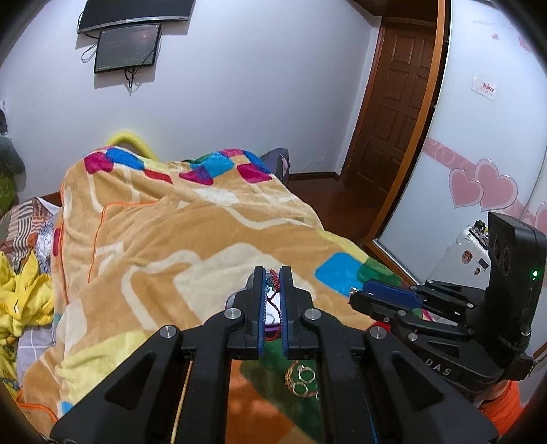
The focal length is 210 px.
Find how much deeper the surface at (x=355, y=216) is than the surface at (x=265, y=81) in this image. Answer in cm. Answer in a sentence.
The surface at (x=355, y=216) sits 48 cm further back.
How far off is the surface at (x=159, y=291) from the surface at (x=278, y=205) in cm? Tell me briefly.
roughly 46 cm
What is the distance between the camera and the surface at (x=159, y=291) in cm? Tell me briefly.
About 25 cm.
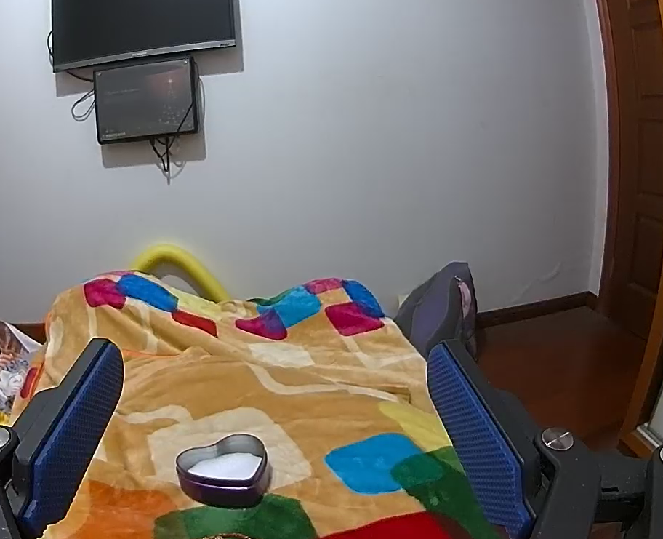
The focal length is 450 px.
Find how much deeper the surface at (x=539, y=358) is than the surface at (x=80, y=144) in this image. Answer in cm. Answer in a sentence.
The surface at (x=539, y=358) sits 27 cm further back.
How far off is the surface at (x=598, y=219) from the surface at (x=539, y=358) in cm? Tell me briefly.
roughly 81 cm
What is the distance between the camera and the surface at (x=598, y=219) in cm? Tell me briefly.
About 200 cm.
